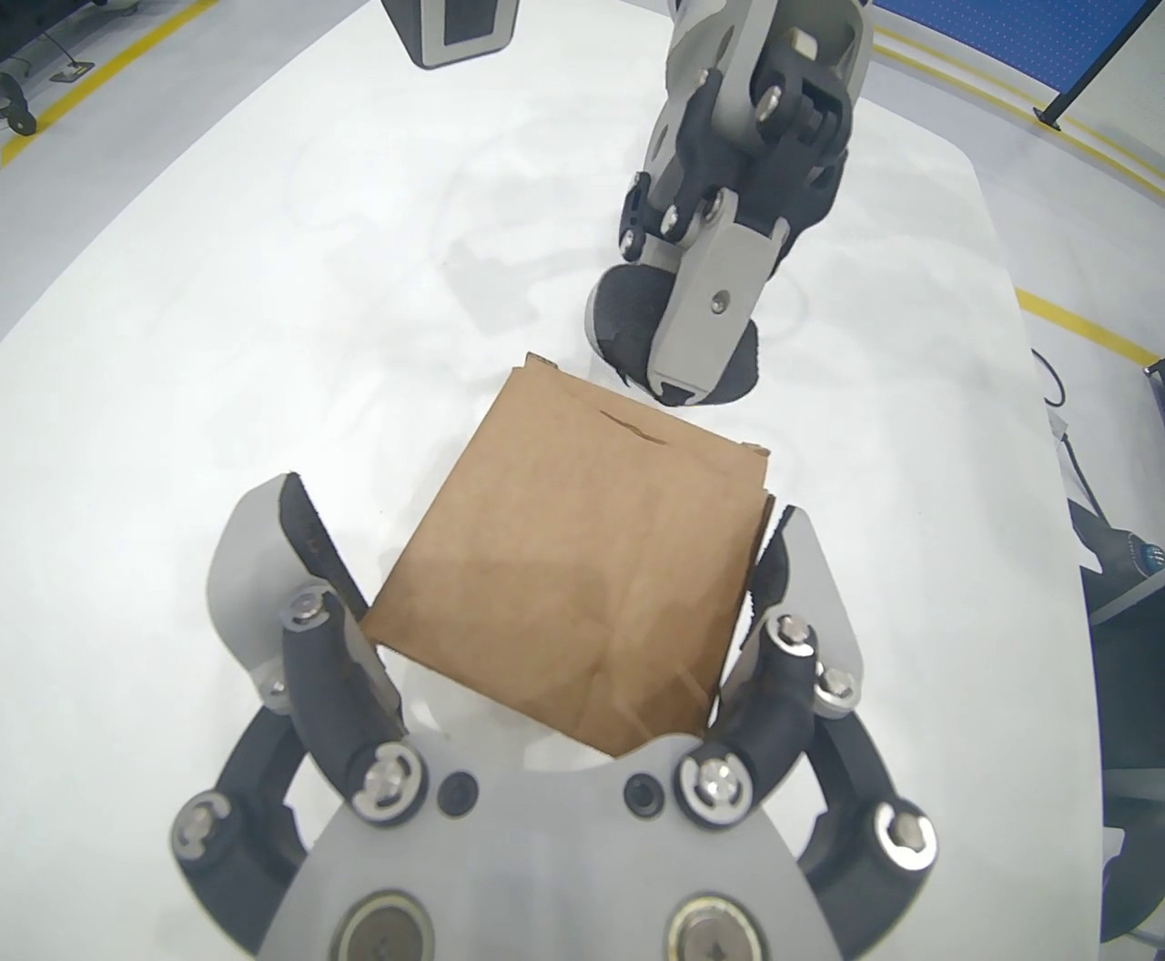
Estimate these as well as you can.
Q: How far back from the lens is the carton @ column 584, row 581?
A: 10.3 cm
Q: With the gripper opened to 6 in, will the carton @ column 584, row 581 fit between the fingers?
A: Yes
